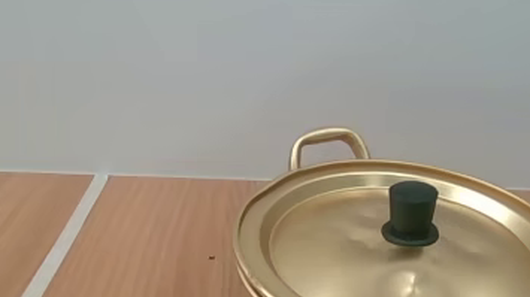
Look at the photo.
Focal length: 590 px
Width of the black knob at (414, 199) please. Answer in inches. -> About 0.8 in, judging by the image.
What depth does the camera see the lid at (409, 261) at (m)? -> Roughly 0.271 m.
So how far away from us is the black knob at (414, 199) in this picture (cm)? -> Its depth is about 27.2 cm.
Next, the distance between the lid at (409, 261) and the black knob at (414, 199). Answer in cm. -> Roughly 2.9 cm.
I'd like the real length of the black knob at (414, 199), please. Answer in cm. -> Roughly 3.1 cm at its longest.
